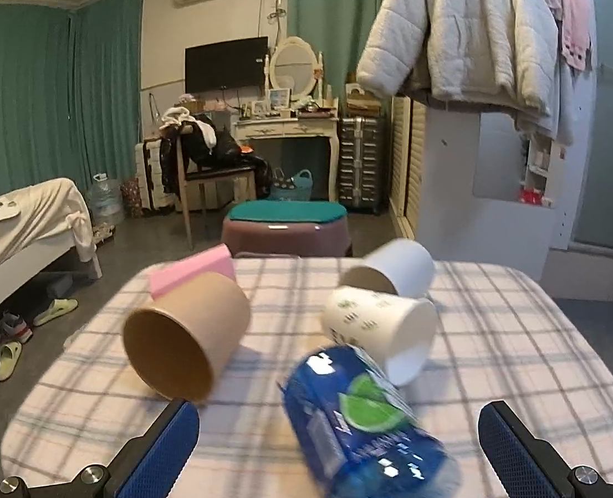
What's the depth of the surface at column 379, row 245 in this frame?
192.7 centimetres
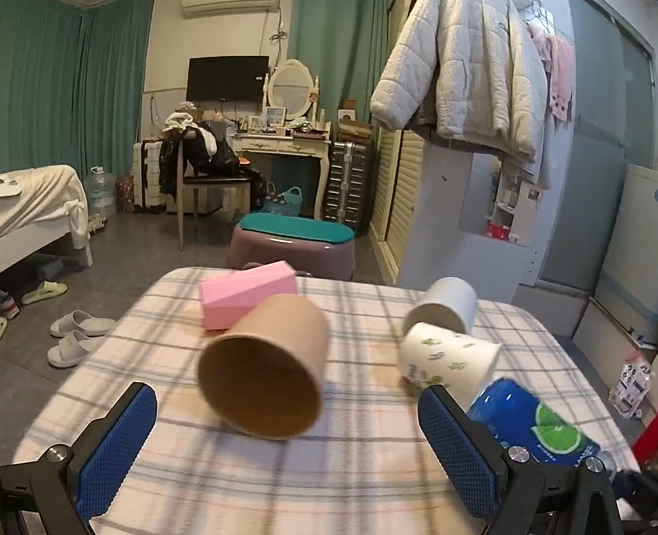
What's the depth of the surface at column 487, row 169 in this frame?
132.6 centimetres
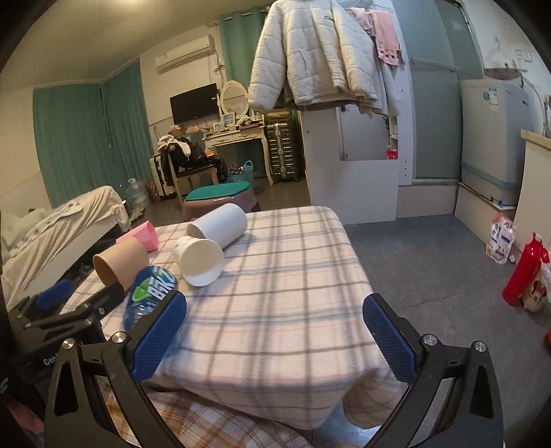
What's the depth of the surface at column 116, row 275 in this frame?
26.7 centimetres
